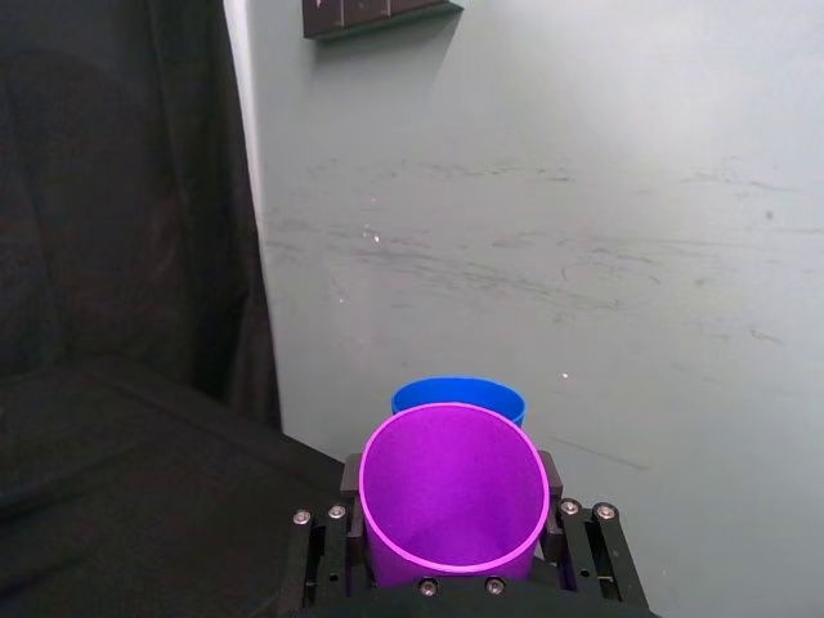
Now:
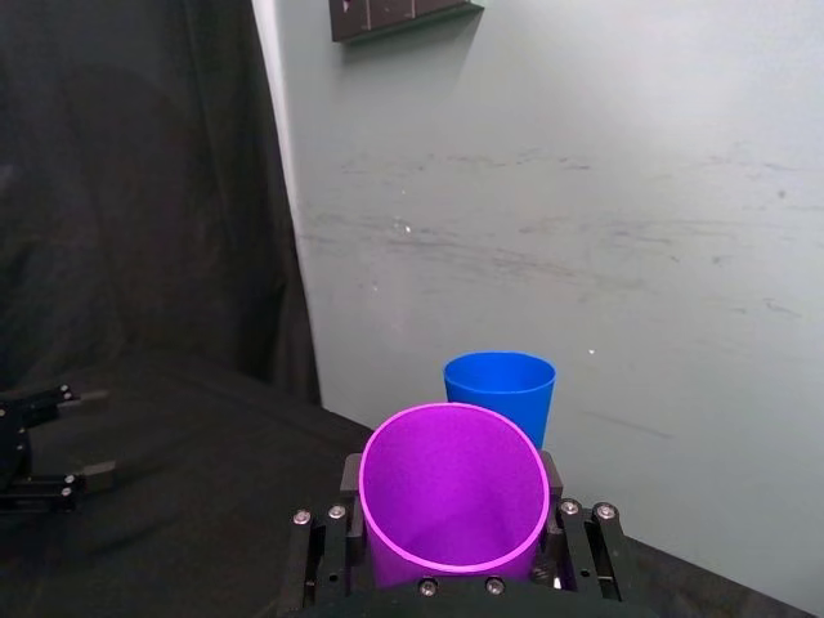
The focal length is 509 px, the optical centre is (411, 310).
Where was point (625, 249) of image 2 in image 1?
[603, 267]
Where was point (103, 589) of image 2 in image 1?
out of view
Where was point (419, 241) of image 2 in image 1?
[388, 252]
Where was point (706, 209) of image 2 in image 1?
[689, 228]
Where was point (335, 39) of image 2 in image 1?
[306, 35]
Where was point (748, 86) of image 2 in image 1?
[737, 100]
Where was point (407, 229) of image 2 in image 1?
[376, 239]
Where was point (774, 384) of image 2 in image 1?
[757, 416]
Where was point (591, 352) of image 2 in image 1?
[565, 375]
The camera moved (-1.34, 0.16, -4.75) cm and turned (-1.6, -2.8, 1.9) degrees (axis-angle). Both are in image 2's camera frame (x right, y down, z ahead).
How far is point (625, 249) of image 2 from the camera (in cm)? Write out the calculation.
In image 1: (603, 267)
Lens distortion: small
With the camera's turn undone = (603, 267) rotated by (1.6, 2.8, -1.9) degrees = (631, 245)
Disparity in x = 631 - 625 = 6 px, too small to triangulate
Depth ~ 61.3 cm
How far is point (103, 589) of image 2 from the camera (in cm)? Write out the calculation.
In image 1: out of view, so can't triangulate
Depth ~ 37.1 cm
